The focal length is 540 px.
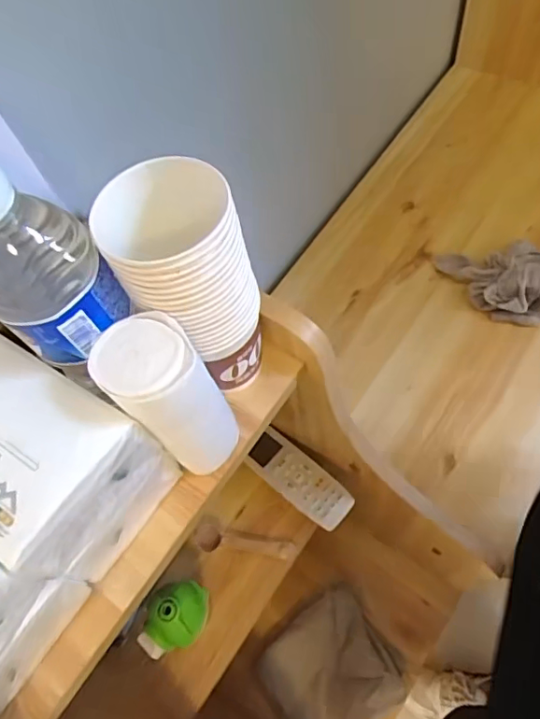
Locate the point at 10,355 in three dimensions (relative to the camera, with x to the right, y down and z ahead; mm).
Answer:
(-150, -2, 313)

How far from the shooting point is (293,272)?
34.80 inches

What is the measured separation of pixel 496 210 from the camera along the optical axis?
0.940 metres

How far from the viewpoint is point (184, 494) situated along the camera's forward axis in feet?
1.227

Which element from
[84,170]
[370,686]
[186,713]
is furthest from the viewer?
[84,170]

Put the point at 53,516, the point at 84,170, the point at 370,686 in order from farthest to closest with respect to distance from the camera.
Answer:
the point at 84,170
the point at 370,686
the point at 53,516

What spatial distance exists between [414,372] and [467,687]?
31.42 inches

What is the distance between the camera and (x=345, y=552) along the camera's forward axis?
0.798 m

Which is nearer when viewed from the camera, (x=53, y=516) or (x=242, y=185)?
(x=53, y=516)

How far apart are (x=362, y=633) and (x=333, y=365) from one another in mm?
368

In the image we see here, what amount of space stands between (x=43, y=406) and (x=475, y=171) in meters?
0.891

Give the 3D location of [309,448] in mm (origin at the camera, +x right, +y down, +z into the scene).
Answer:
(45, 102, 617)

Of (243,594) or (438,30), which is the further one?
(438,30)

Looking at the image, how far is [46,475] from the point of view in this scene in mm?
276

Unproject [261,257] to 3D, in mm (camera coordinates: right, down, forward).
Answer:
(-16, -179, 947)

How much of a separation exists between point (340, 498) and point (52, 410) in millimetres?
369

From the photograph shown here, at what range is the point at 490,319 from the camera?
77.0 centimetres

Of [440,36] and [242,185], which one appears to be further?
[440,36]

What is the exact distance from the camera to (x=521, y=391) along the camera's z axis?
0.732 m

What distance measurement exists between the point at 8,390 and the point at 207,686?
39.9cm

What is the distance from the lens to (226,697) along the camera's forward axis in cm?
74.3

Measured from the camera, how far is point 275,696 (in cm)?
76.2

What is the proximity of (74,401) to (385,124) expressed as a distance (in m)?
0.846
